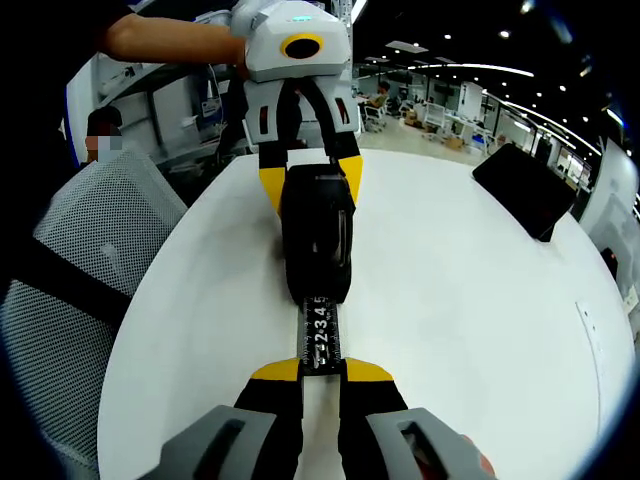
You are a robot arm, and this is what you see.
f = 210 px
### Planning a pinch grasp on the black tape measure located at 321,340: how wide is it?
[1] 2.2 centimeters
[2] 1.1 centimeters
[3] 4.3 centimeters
1

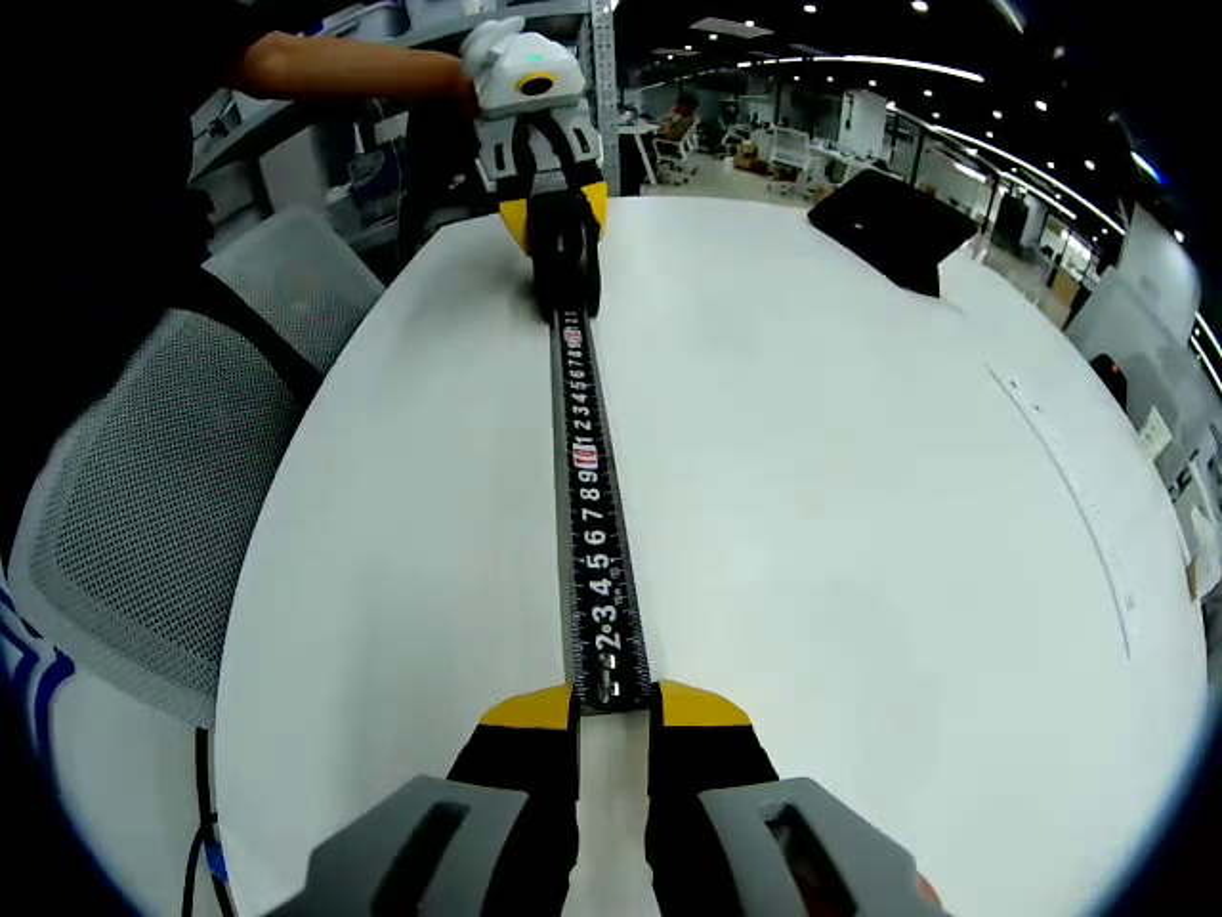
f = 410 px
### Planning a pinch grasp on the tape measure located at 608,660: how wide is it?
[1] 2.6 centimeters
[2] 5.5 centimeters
1

